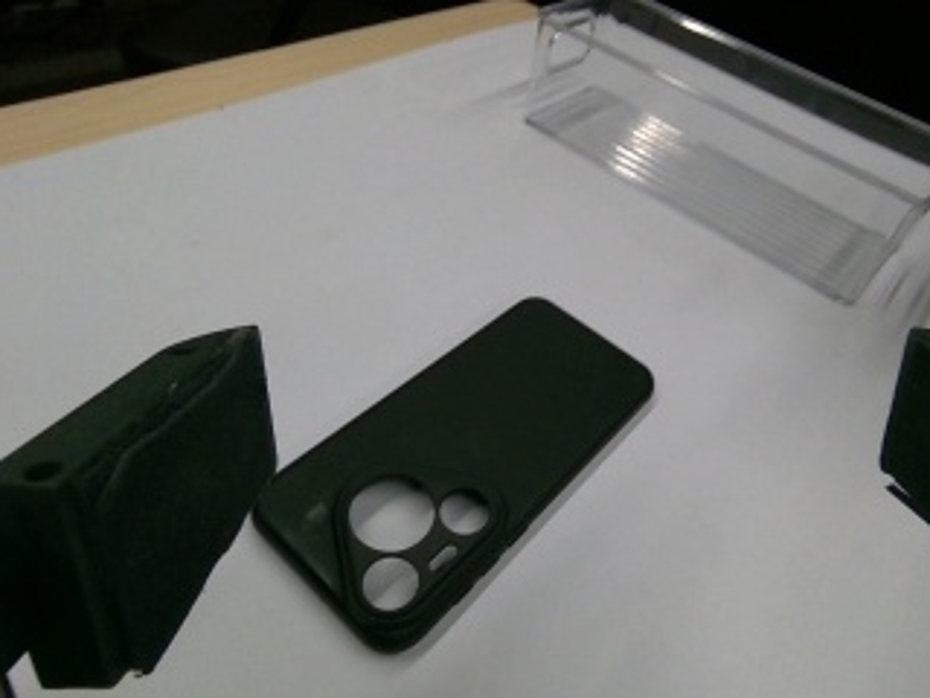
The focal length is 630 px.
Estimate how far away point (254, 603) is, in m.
0.20
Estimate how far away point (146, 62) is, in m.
0.87
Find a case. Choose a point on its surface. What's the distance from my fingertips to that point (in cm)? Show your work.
Where the fingertips would meet: at (591, 391), depth ≈ 11.4 cm
Case: at (460, 463), depth ≈ 24.1 cm
Ahead = object depth − fingertip depth = 24.1 − 11.4 = 12.7 cm
Right of the fingertips ≈ -3.9 cm
Down from the fingertips ≈ 3.6 cm
Straight-line distance = √(ahead² + right² + down²) = √(12.7² + (-3.9)² + 3.6²) = 13.8 cm
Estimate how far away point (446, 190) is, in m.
0.38
